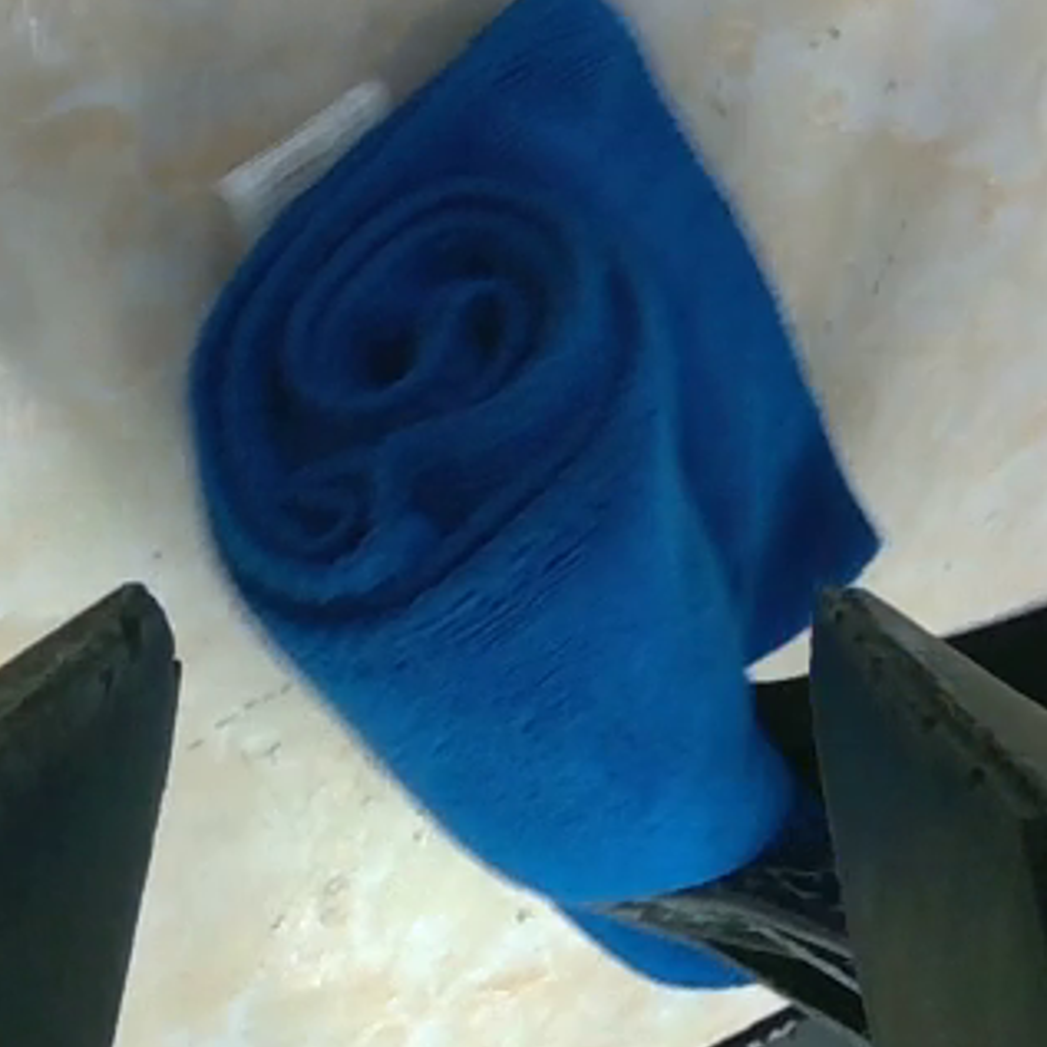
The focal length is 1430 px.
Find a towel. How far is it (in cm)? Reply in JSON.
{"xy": [530, 503], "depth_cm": 17.3}
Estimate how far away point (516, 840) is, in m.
0.192
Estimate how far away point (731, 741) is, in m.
0.204
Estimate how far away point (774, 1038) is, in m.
0.423
